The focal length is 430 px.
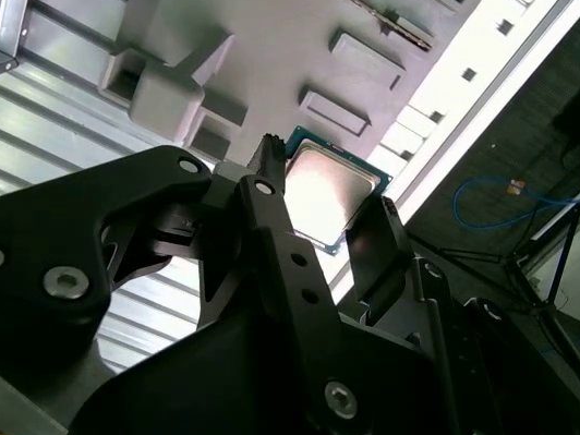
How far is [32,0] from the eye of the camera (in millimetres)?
315

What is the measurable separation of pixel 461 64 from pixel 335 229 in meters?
0.239

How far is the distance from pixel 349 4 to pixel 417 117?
10.5 cm

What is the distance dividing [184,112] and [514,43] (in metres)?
0.260

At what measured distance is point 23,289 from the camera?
6.2 centimetres

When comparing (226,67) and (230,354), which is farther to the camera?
(226,67)

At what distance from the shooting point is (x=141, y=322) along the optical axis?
0.486 metres

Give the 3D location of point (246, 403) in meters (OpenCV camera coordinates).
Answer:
(-0.007, 0.028, 0.065)

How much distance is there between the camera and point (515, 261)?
1.307m

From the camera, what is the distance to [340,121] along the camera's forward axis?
341 mm

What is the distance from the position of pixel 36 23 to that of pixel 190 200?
307 millimetres

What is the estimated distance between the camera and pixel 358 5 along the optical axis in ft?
0.996

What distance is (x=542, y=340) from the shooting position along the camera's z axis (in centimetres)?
167.4

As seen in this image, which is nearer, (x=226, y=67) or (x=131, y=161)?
(x=131, y=161)

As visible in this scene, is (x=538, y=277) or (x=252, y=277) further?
(x=538, y=277)

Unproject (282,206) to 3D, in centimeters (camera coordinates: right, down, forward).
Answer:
(-0.2, -0.3, 11.0)

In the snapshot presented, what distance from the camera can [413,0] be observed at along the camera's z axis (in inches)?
11.85

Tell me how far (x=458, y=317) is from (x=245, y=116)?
28.1 cm

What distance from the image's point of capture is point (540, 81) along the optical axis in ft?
3.754

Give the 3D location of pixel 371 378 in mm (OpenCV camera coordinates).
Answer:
(14, 27, 73)

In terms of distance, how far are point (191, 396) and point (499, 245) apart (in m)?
1.549

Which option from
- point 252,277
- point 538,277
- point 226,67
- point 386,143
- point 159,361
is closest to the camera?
point 159,361

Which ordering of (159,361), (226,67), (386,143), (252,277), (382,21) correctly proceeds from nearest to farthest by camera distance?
1. (159,361)
2. (252,277)
3. (382,21)
4. (226,67)
5. (386,143)
